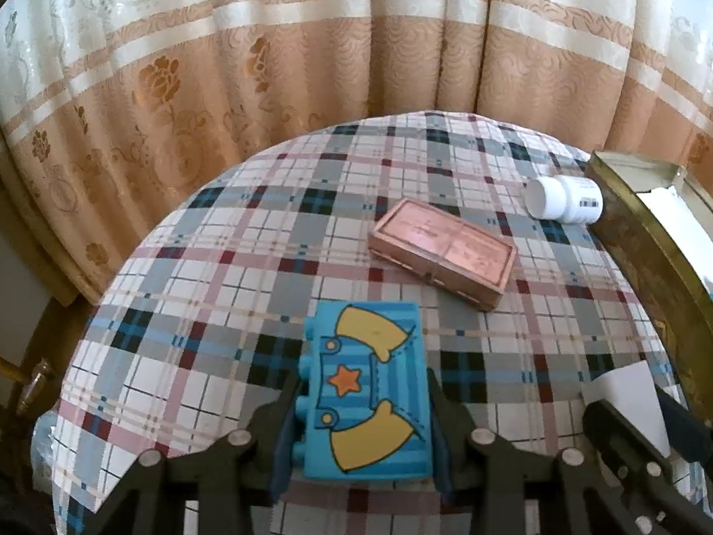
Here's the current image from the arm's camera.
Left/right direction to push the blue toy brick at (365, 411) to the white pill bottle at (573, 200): right.
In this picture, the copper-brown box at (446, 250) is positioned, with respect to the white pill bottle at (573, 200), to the left.
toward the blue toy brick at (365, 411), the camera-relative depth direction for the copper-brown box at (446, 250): closer
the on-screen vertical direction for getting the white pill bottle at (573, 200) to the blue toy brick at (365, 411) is down
